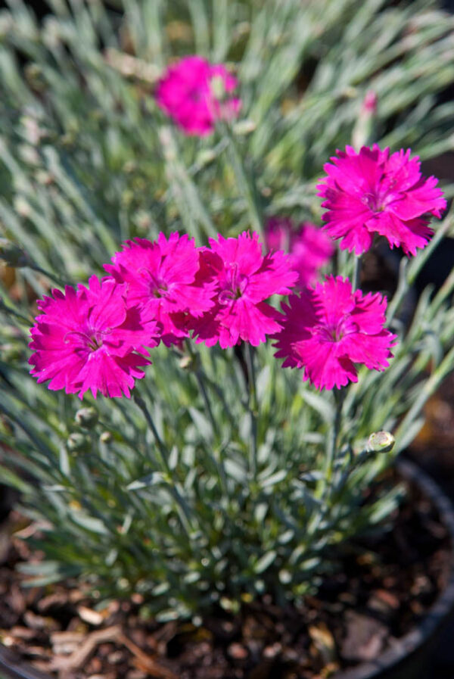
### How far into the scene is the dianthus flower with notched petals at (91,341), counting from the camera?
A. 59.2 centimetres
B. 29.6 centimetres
B.

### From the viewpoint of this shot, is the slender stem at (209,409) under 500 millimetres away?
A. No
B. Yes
B.

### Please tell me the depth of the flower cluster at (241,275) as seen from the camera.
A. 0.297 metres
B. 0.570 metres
A.

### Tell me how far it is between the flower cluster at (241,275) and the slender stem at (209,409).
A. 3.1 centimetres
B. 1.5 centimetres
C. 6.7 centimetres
C.

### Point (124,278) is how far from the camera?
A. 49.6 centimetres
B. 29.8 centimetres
B.

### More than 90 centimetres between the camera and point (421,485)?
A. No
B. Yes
A.

